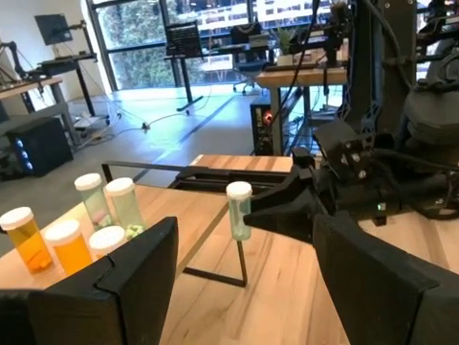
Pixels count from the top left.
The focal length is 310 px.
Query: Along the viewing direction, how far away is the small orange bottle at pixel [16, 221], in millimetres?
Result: 279
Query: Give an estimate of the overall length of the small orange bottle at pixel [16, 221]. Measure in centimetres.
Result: 6.4
